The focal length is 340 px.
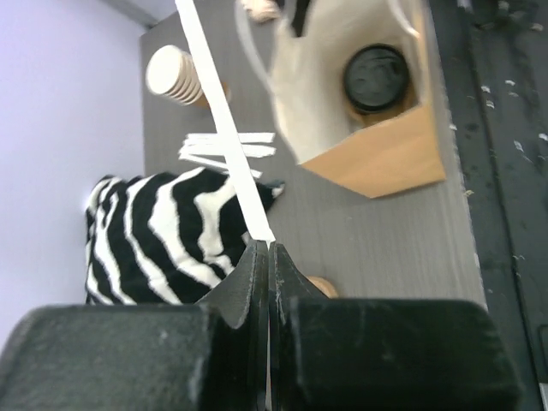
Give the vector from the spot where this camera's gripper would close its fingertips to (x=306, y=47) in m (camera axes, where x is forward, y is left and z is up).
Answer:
(0.251, -0.041, 0.210)

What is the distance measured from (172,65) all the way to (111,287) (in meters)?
0.414

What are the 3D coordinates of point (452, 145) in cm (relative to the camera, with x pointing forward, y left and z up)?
(48.6, -25.9, 8.9)

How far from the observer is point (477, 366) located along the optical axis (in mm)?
30

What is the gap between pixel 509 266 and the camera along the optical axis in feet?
1.458

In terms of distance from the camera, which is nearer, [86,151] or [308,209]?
[308,209]

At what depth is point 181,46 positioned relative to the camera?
83.3 cm

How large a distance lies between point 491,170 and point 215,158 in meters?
0.513

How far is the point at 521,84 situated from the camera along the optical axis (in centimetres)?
44.5

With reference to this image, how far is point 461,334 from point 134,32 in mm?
1085

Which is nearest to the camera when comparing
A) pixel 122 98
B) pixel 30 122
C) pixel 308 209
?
pixel 308 209

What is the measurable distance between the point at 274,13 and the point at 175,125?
34.0cm

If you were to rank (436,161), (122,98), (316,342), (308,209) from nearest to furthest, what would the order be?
(316,342) → (436,161) → (308,209) → (122,98)

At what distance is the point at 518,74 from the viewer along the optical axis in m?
0.448

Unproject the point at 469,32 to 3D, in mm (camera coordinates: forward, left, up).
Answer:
(488, -286, 256)

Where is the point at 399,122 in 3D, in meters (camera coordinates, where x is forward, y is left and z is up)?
(0.284, -0.106, 0.072)

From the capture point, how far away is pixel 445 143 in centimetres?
49.2

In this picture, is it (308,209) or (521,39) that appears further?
(308,209)

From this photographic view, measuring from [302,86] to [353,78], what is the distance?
87 mm

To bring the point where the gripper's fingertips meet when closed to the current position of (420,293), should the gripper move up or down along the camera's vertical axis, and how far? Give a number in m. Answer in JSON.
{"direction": "down", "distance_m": 0.108}

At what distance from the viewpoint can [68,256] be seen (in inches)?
26.98

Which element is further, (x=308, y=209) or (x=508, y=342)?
(x=308, y=209)

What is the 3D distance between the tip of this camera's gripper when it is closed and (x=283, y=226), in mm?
480

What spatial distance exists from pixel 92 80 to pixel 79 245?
0.388 metres

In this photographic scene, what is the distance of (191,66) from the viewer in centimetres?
61.8

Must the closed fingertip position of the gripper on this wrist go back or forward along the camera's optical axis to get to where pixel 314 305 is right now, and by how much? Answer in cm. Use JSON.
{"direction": "back", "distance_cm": 11.4}

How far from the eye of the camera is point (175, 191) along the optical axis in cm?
61.5
